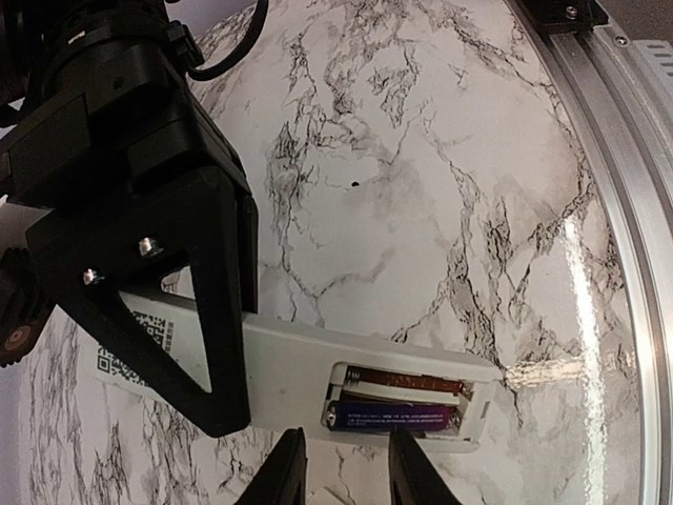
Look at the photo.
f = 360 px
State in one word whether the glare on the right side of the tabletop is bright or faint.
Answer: Bright
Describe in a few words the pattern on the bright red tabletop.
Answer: The tabletop is white with dark marbled veins.
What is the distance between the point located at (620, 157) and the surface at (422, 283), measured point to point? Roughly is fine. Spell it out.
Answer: One hundred fifty-one millimetres.
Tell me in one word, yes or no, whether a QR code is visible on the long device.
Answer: Yes
